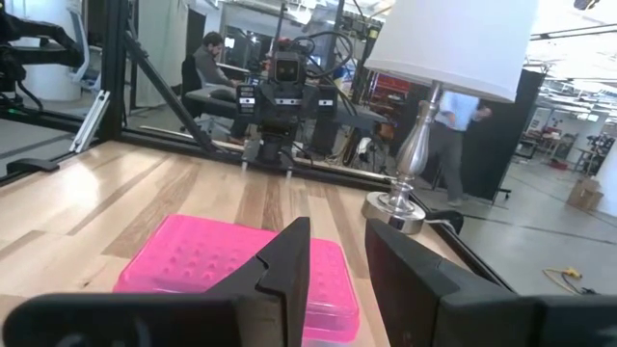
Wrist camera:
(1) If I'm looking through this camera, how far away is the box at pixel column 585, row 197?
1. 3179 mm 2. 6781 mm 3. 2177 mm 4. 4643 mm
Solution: 4
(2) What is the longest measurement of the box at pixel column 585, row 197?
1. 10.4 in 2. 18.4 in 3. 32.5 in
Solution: 2
